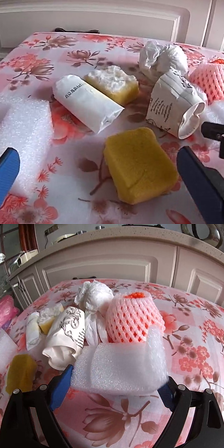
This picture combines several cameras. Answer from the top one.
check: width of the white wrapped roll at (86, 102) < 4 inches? Yes.
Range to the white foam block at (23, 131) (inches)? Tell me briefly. About 6.1 inches.
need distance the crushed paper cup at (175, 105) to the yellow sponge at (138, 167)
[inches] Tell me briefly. Close to 3.3 inches.
